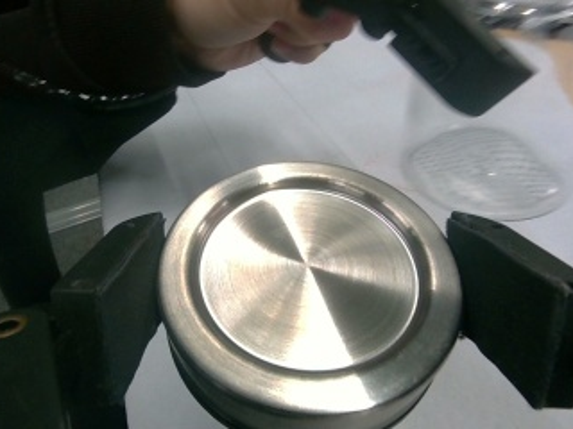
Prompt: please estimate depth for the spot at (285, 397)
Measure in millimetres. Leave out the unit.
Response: 67

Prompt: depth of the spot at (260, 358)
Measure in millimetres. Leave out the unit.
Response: 72

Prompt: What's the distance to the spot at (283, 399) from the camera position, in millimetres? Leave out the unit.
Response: 67

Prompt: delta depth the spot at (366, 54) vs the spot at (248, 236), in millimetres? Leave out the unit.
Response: 367

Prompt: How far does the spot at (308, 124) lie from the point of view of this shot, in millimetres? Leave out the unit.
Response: 366

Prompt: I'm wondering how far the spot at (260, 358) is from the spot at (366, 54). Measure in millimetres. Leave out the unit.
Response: 450

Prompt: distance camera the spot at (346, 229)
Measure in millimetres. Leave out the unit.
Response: 91

